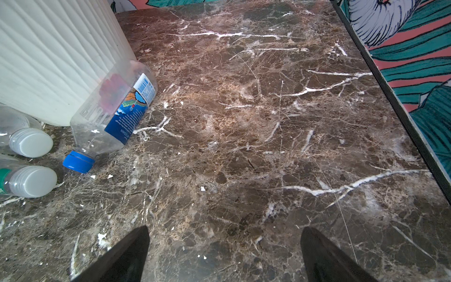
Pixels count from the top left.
For a narrow frame that holds only half the photo, right or left, which half should go in so the blue-capped bottle at <105, 119> is included?
a: left b: right
Answer: a
Would tapping the blue-capped bottle at <105, 119> from the left move it closer to the middle of the image?
a: yes b: no
Answer: a
